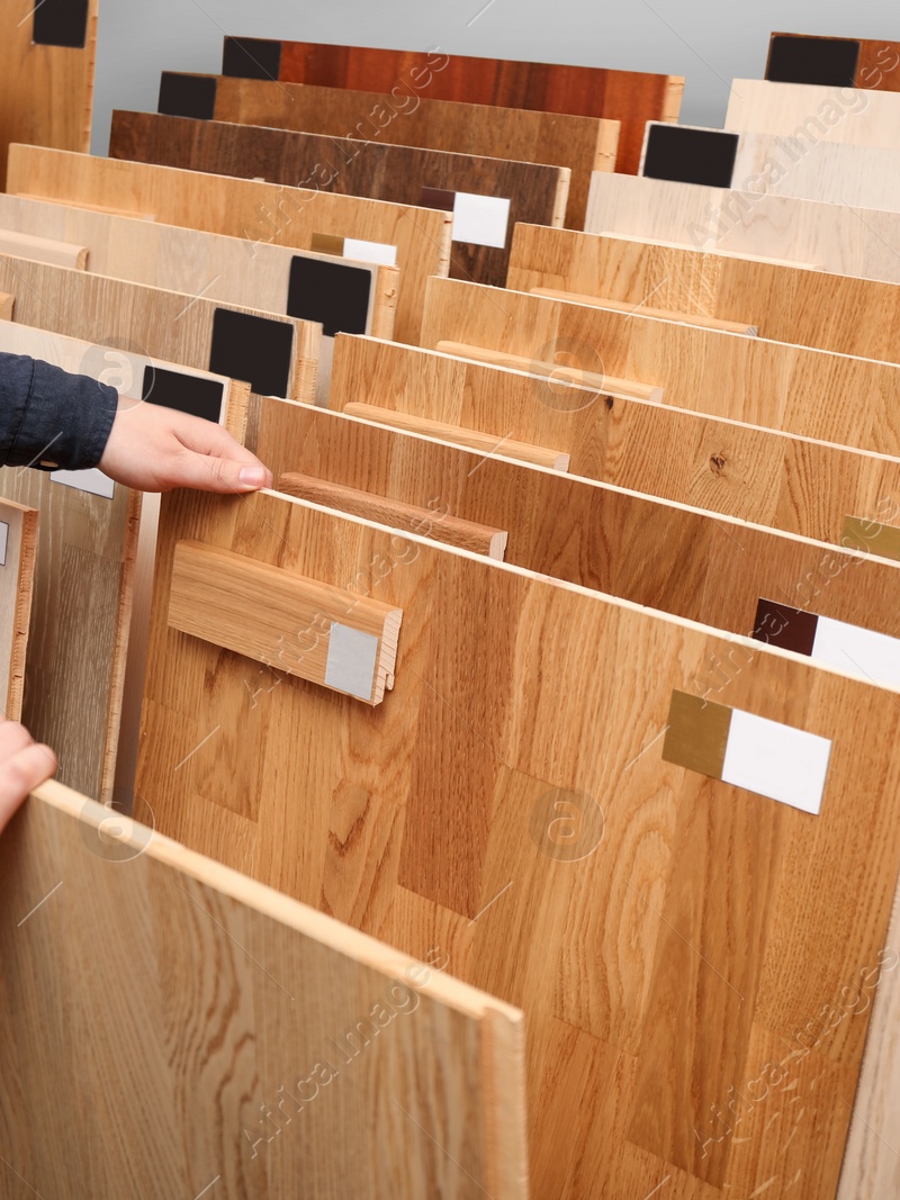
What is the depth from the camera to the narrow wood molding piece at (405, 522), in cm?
110.1
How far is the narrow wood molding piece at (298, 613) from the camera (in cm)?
105.0
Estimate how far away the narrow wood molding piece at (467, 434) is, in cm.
120.7
